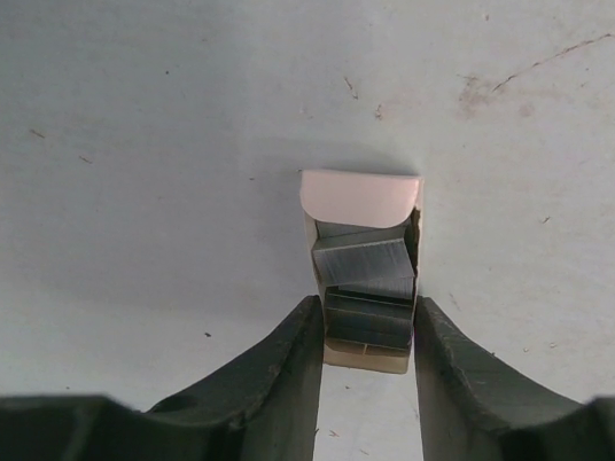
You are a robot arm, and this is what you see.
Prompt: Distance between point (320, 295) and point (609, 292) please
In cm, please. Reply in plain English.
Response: The 3D distance between point (320, 295) and point (609, 292) comes to 8.3 cm.

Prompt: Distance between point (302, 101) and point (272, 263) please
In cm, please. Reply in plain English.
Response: The 3D distance between point (302, 101) and point (272, 263) comes to 5.4 cm.

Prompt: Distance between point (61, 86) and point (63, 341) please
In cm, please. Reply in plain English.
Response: The 3D distance between point (61, 86) and point (63, 341) comes to 11.2 cm.

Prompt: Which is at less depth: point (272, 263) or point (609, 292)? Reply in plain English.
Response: Comparing how far point (272, 263) and point (609, 292) are from the camera, the nearer is point (609, 292).

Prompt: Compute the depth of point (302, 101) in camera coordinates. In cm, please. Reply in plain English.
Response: The range from the camera to point (302, 101) is 12.6 cm.

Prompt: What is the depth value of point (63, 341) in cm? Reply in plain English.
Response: Measured from the camera, point (63, 341) is 21.2 cm away.

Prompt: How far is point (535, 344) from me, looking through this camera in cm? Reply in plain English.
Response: The depth at point (535, 344) is 14.6 cm.

